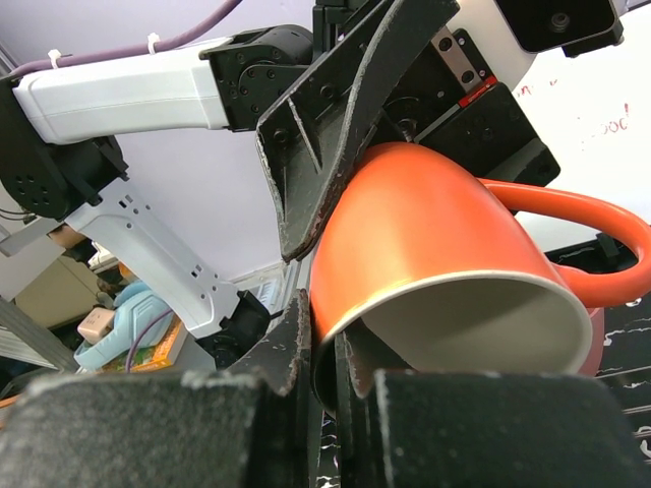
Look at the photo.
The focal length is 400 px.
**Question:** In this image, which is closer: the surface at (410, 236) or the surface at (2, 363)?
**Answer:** the surface at (410, 236)

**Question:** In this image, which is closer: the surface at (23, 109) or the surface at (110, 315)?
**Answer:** the surface at (23, 109)

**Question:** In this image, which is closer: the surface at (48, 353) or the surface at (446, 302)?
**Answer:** the surface at (446, 302)

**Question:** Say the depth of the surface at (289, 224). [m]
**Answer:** 0.154 m

